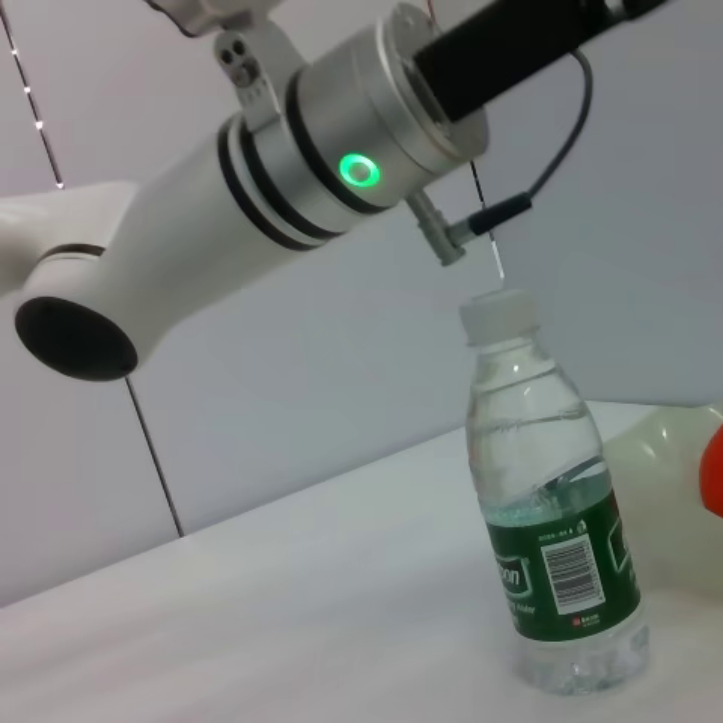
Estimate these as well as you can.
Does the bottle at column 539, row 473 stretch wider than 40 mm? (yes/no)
yes

